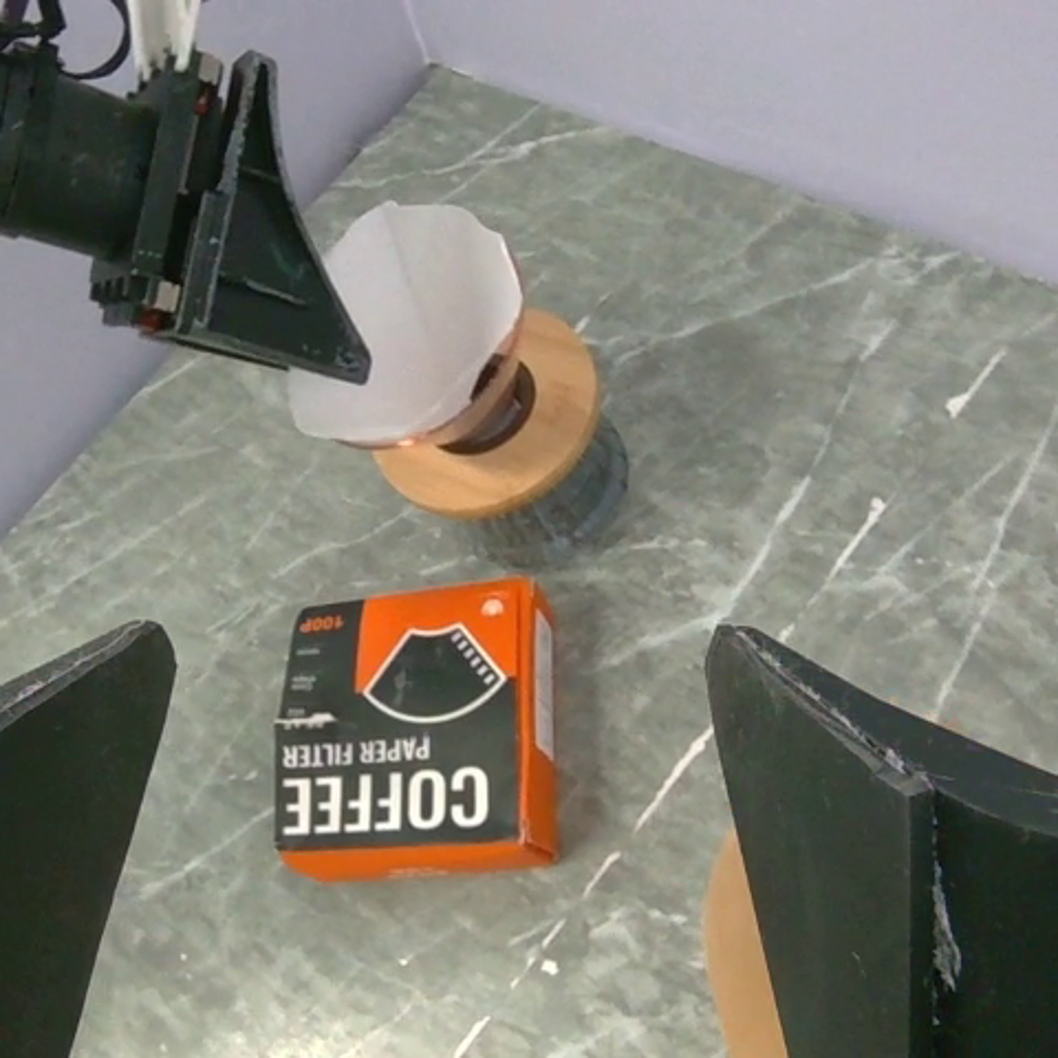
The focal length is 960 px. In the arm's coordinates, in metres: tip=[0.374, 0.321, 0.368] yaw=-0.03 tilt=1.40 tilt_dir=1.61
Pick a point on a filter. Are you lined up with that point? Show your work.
Filter: at (417, 309)
Going straight down, the gripper lands at: (738, 922)
Gap right in the image ≈ -0.082 m
Gap up in the image ≈ 0.228 m
Image right, in the arm's axes = (cos(yaw), sin(yaw)) = (cos(-0.03), sin(-0.03)) = (1.000, -0.030)
Image up, in the arm's axes = (-sin(yaw), cos(yaw)) = (0.030, 1.000)
Move = gap right · image right + gap up · image up = -0.082 · (1.000, -0.030) + 0.228 · (0.030, 1.000) = (-0.075, 0.230) m
New position = tip + move = (0.374, 0.321) + (-0.075, 0.230) = (0.299, 0.551) m
Length of the move = √((-0.075)² + 0.230²) = 0.242 m
Lined up (within 0.02 m)? 0.242 ≥ 0.02, so no
